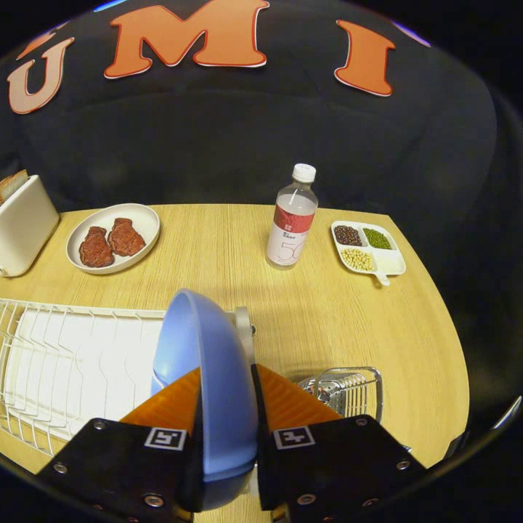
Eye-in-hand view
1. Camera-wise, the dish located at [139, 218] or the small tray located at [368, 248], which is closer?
small tray
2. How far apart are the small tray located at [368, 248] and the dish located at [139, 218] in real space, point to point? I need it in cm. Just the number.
45.2
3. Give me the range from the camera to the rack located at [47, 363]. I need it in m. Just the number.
0.248
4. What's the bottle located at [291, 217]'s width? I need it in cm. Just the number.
5.2
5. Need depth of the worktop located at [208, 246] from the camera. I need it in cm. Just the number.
41.0
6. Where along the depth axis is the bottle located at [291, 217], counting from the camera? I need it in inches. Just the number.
11.4
